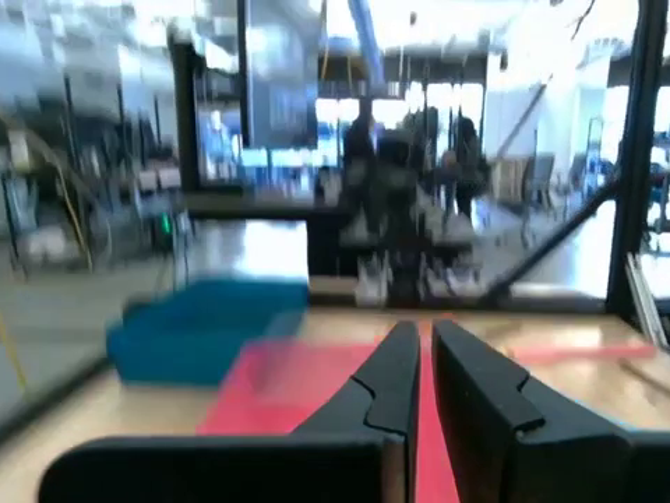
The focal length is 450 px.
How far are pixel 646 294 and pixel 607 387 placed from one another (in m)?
0.248

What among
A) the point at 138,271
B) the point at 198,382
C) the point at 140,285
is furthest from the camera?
the point at 138,271

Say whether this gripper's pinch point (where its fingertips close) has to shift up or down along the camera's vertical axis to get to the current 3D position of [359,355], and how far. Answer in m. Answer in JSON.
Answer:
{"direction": "down", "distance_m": 0.088}

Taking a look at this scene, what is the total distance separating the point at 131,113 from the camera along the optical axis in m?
4.013

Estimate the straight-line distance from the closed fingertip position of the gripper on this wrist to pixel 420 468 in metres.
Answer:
0.322

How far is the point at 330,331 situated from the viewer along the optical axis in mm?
682

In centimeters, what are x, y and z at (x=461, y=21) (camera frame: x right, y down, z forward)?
(85.7, -155.7, 299.5)

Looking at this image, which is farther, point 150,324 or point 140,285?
point 140,285

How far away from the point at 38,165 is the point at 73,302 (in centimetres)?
135.3

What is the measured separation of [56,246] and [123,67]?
1.631 metres

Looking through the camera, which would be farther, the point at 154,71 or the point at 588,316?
the point at 154,71

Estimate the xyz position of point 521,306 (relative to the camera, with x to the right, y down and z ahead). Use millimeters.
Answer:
(319, 94, 745)

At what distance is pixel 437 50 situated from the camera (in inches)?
118.74

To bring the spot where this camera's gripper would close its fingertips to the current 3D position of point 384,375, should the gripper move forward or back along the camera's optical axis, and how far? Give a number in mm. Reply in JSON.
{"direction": "back", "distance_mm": 33}

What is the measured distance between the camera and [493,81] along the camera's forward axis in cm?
305.9

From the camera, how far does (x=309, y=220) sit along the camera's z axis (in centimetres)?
115.4

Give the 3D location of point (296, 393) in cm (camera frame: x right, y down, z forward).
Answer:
(-4.0, 15.0, 48.3)

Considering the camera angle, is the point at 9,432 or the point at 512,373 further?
the point at 9,432

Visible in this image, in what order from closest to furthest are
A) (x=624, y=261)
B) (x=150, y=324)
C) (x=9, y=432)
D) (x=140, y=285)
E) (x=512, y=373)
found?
1. (x=512, y=373)
2. (x=9, y=432)
3. (x=150, y=324)
4. (x=624, y=261)
5. (x=140, y=285)

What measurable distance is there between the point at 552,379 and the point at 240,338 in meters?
0.369

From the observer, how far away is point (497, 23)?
298.0cm

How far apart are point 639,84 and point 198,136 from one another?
1002mm

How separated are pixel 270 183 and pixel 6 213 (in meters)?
3.775

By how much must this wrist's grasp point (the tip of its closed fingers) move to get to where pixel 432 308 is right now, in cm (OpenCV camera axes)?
(14.6, 7.6, 65.3)

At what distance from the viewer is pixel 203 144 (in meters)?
1.228

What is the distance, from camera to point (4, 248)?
14.395ft

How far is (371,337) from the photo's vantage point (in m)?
0.660
